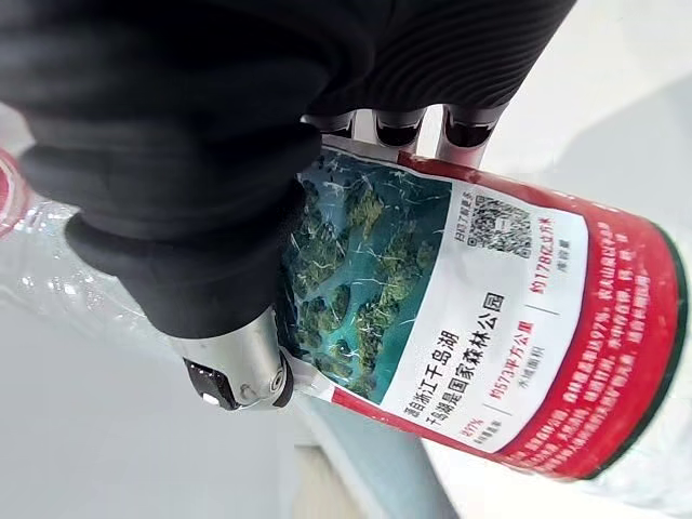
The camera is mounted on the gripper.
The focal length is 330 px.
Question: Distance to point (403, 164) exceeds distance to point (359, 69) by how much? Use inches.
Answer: 1.2 inches.

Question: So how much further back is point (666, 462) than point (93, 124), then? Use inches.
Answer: 3.2 inches, approximately.

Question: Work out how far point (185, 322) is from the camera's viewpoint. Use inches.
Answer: It's 2.5 inches away.

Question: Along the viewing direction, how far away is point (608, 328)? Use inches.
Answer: Looks like 2.7 inches.

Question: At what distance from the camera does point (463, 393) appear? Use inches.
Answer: 2.9 inches or so.

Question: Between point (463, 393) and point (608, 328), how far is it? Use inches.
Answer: About 1.3 inches, straight-line.

